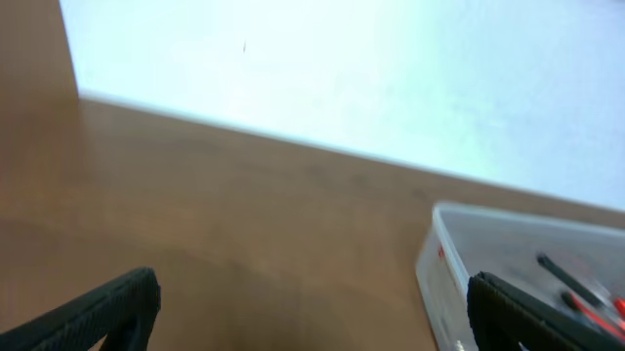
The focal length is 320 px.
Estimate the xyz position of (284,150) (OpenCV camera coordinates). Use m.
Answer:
(-0.058, -0.048, 0.618)

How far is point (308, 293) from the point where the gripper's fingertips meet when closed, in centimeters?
28.0

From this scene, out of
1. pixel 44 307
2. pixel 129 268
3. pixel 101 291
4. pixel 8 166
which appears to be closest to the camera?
pixel 101 291

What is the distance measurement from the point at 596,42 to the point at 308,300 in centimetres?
58.9

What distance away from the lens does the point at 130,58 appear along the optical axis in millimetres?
610

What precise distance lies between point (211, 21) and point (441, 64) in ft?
1.337

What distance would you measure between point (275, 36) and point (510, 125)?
1.481 feet

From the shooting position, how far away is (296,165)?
22.99 inches

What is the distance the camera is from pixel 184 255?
36.9 centimetres

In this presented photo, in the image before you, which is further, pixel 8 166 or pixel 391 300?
pixel 8 166

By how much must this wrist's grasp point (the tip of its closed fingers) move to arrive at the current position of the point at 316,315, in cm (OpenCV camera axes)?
(0.4, 11.5, 24.0)

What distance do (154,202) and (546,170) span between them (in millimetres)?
695

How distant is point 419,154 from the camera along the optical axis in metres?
0.628

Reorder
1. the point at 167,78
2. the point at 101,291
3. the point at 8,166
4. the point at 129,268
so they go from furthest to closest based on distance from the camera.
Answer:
the point at 167,78, the point at 8,166, the point at 129,268, the point at 101,291

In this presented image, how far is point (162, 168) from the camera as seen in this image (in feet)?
1.648

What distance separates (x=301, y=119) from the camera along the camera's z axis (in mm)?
624

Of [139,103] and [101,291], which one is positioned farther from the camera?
[139,103]

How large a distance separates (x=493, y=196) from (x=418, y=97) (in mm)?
248

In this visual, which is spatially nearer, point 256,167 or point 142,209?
point 142,209

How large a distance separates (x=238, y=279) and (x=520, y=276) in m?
0.370

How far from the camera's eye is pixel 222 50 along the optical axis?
0.577 meters

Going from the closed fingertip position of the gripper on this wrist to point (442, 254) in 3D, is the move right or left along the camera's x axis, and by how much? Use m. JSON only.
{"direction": "right", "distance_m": 0.136}

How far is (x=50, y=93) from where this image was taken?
23.59 inches

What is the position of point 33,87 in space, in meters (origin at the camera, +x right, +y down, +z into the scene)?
(-0.505, -0.159, 0.565)

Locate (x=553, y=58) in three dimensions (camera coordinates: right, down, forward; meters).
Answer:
(0.390, -0.191, 0.512)

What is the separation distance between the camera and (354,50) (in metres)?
0.544

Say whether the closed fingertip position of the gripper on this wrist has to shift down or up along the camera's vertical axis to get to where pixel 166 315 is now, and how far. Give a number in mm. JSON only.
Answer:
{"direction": "down", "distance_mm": 103}
